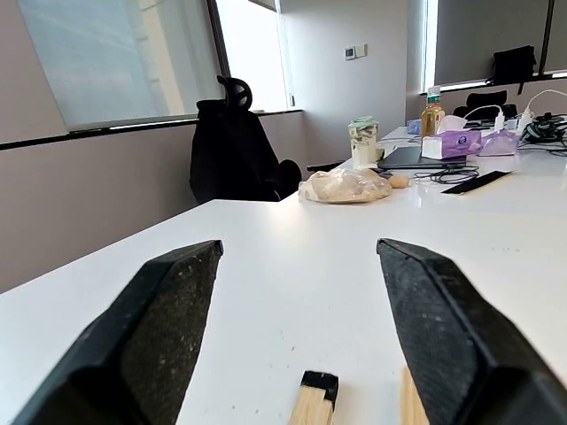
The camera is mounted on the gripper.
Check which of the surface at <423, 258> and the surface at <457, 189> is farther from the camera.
The surface at <457, 189>
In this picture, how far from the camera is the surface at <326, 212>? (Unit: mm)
About 530 millimeters
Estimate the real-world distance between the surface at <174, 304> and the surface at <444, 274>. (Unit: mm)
About 66 millimeters
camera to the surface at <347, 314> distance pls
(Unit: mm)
About 262 millimeters
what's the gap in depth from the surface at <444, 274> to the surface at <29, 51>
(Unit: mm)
About 814 millimeters
